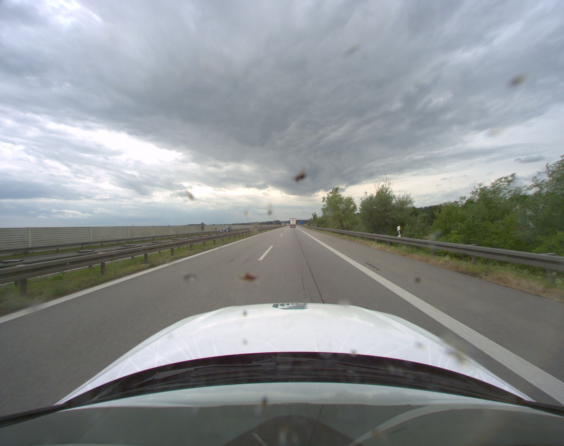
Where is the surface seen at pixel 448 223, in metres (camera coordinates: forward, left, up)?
(13.78, -11.00, -0.07)

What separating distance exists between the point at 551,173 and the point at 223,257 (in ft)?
55.5

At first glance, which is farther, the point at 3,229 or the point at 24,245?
the point at 24,245

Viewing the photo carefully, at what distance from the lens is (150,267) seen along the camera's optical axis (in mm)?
8019

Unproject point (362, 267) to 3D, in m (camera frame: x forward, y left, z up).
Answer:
(7.08, -2.71, -1.48)

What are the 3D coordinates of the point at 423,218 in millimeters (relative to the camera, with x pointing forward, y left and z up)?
(20568, -13916, 455)

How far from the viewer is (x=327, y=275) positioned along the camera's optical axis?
6.11 m

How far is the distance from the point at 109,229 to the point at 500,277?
31.7 metres

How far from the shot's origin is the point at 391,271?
20.7ft

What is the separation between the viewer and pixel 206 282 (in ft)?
18.5

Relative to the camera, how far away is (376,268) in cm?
694

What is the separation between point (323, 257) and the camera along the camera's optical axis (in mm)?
9245

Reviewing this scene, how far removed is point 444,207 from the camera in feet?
48.0

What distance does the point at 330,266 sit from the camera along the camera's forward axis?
290 inches

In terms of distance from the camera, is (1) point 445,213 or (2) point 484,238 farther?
(1) point 445,213

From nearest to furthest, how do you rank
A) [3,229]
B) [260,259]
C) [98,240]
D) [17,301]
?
[17,301]
[260,259]
[3,229]
[98,240]

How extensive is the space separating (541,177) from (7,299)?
70.9ft

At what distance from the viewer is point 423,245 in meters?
8.80

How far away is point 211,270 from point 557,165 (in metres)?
15.4

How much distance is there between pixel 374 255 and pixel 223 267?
260 inches

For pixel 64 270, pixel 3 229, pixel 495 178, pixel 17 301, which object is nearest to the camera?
pixel 17 301

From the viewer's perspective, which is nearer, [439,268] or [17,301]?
[17,301]

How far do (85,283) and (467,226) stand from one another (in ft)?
51.8
